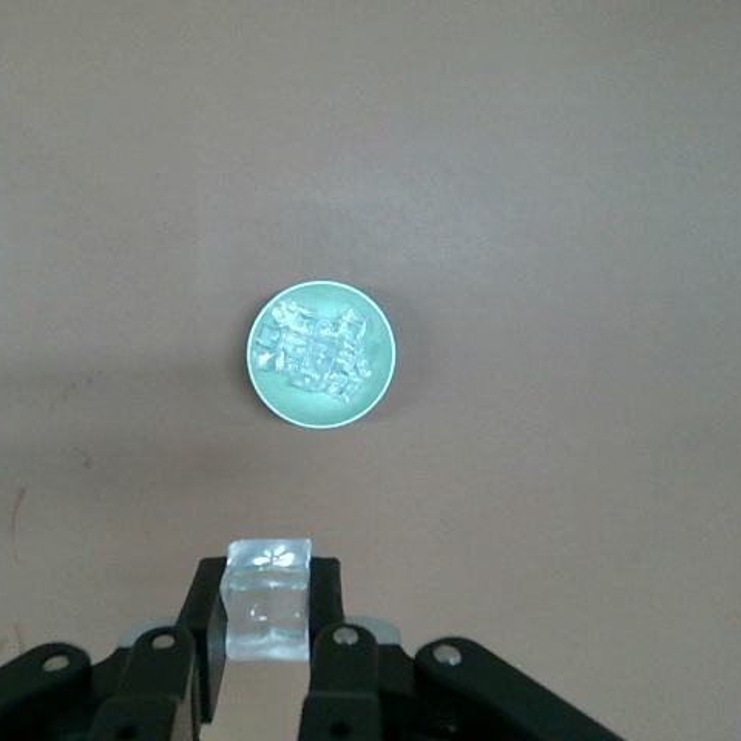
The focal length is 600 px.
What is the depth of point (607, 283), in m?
0.59
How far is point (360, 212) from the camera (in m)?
0.58
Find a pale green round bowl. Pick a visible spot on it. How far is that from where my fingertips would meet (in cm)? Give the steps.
Where the fingertips would meet: at (268, 590), depth ≈ 16.4 cm
Pale green round bowl: at (320, 351), depth ≈ 57.4 cm
Forward = object depth − fingertip depth = 57.4 − 16.4 = 41.0 cm
Right of the fingertips ≈ 2.3 cm
Down from the fingertips ≈ -8.1 cm
Distance = √(forward² + right² + down²) = √(41.0² + 2.3² + (-8.1)²) = 41.9 cm
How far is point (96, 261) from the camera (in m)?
0.58
